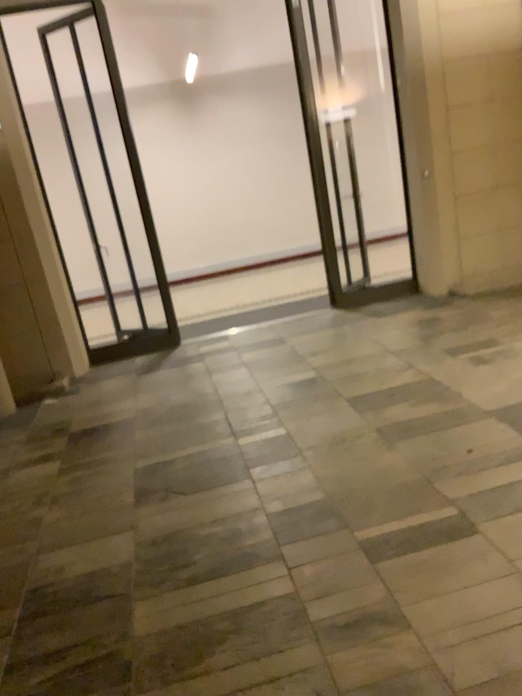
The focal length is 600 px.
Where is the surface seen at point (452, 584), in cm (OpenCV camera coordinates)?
(66, 82, 209)

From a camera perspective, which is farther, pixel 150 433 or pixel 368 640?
pixel 150 433

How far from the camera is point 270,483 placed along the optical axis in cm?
298

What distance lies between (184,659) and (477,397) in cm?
226

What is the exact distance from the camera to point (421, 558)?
2238mm

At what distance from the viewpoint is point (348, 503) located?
8.79 feet

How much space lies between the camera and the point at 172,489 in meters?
3.09

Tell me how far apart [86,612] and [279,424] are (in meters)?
1.64

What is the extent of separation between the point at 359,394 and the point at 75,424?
2.00 meters

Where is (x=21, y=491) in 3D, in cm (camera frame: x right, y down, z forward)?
(-134, 81, 336)

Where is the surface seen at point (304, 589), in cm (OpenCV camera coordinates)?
(16, 88, 219)

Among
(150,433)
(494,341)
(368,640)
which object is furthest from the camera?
(494,341)

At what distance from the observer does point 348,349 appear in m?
4.74

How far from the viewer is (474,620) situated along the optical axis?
192cm

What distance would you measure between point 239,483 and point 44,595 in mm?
1026

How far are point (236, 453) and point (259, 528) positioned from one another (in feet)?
2.60

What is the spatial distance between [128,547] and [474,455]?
5.45ft

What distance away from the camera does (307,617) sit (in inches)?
80.9

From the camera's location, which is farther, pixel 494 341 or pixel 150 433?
pixel 494 341

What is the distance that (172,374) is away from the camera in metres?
4.90

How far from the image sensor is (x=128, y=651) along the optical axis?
2.06 m

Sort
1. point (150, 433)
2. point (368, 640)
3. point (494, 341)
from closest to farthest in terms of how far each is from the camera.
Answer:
point (368, 640), point (150, 433), point (494, 341)
